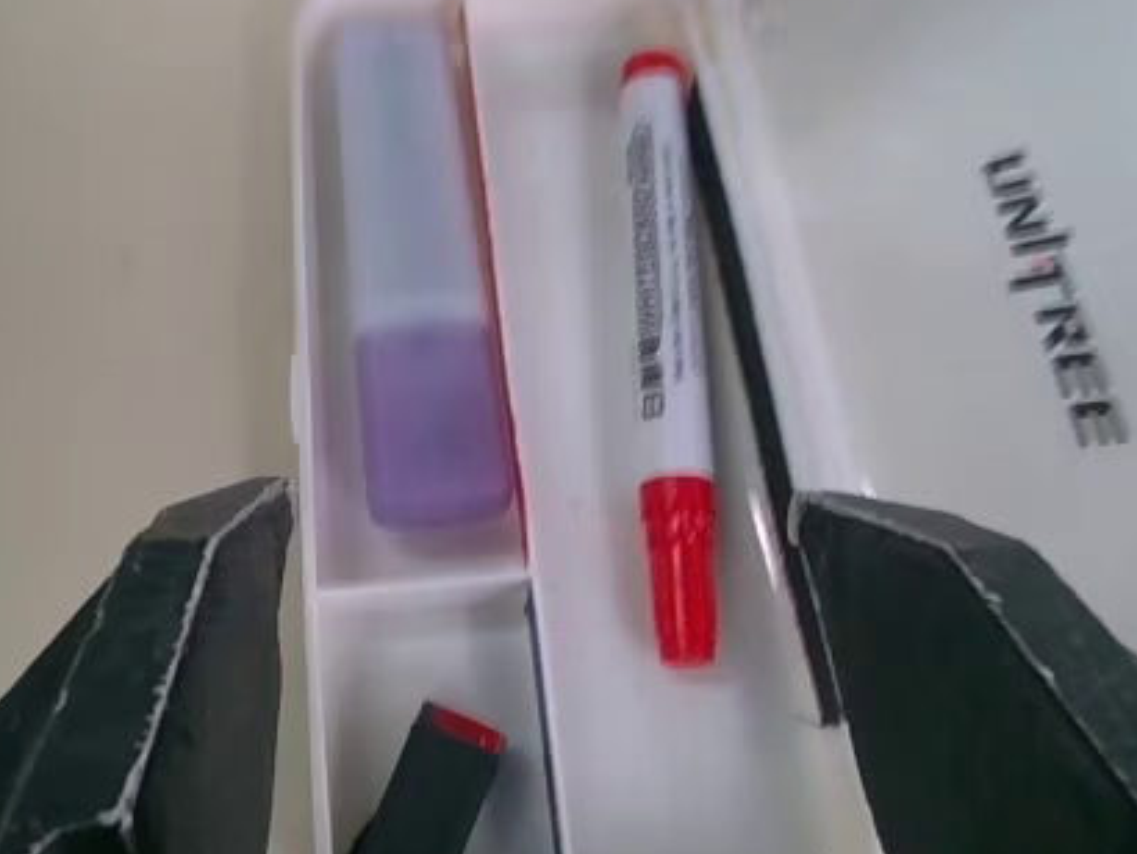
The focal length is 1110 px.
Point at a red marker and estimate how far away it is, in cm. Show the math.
Pixel: (678, 497)
Edges: (633, 361), (703, 357)
Size in the image = sqrt((703 - 633)**2 + (361 - 357)**2) = 70 px
True size ~ 1.3 cm
Depth = focal length * true size / size in the image = 1110 * 1.3 / 70 = 20.6 cm
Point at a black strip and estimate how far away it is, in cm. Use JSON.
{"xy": [708, 178], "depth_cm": 22.6}
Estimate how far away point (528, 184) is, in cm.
23.5
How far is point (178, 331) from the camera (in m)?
0.220
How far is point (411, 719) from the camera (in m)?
0.190
